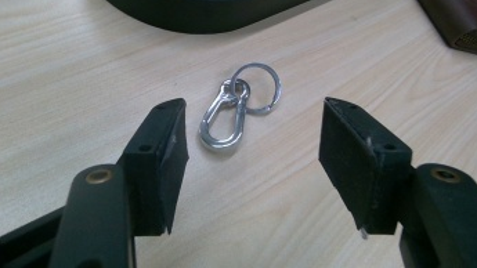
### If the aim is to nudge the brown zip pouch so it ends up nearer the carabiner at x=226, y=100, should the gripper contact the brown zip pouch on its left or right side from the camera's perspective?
right

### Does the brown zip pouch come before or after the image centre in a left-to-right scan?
after

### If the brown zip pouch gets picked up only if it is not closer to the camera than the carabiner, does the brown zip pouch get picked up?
yes

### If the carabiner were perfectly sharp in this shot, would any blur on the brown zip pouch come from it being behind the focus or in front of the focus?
behind the focus

